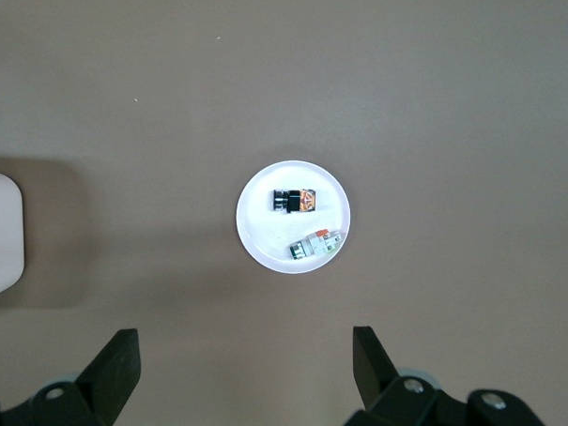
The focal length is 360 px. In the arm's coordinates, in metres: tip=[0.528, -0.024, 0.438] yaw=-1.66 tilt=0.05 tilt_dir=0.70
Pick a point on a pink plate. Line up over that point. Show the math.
Pink plate: at (268, 228)
Where the gripper would land: (270, 216)
Gap right in the image ≈ -0.002 m
Gap up in the image ≈ -0.020 m
Image right, in the arm's axes = (cos(yaw), sin(yaw)) = (cos(-1.66), sin(-1.66)) = (-0.089, -0.996)
Image up, in the arm's axes = (-sin(yaw), cos(yaw)) = (0.996, -0.089)
Move = gap right × image right + gap up × image up = -0.002 × (-0.089, -0.996) + (-0.020) × (0.996, -0.089) = (-0.020, 0.004) m
Target = tip + move = (0.528, -0.024) + (-0.020, 0.004) = (0.508, -0.020) m
Length of the move = √((-0.020)² + 0.004²) = 0.02040 m
Already lined up (within 0.02 m)? 0.02040 ≥ 0.02, so no
